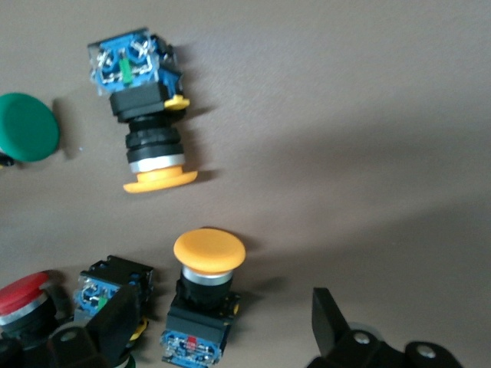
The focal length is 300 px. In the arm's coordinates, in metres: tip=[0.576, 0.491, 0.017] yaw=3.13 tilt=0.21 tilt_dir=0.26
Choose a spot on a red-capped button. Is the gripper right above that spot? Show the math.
Red-capped button: at (18, 294)
Spot straight below the gripper: (227, 293)
Error right in the picture ≈ -0.132 m
Error up in the picture ≈ -0.011 m
Picture right, in the arm's axes = (cos(yaw), sin(yaw)) = (cos(3.13), sin(3.13)) = (-1.000, 0.012)
Picture up, in the arm's axes = (-sin(yaw), cos(yaw)) = (-0.012, -1.000)
Move = error right × picture right + error up × picture up = -0.132 × (-1.000, 0.012) + (-0.011) × (-0.012, -1.000) = (0.132, 0.009) m
New position = tip + move = (0.576, 0.491) + (0.132, 0.009) = (0.708, 0.500) m
Distance to move = √(0.132² + 0.009²) = 0.132 m
Lined up (within 0.02 m)? 0.132 ≥ 0.02, so no
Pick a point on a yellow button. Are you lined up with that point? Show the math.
Yellow button: at (209, 251)
Spot straight below the gripper: (227, 293)
Error right in the picture ≈ -0.008 m
Error up in the picture ≈ 0.026 m
Picture right, in the arm's axes = (cos(yaw), sin(yaw)) = (cos(3.13), sin(3.13)) = (-1.000, 0.012)
Picture up, in the arm's axes = (-sin(yaw), cos(yaw)) = (-0.012, -1.000)
Move = error right × picture right + error up × picture up = -0.008 × (-1.000, 0.012) + 0.026 × (-0.012, -1.000) = (0.008, -0.026) m
New position = tip + move = (0.576, 0.491) + (0.008, -0.026) = (0.584, 0.465) m
Distance to move = √(0.008² + (-0.026)²) = 0.027 m
Lined up (within 0.02 m)? 0.027 ≥ 0.02, so no
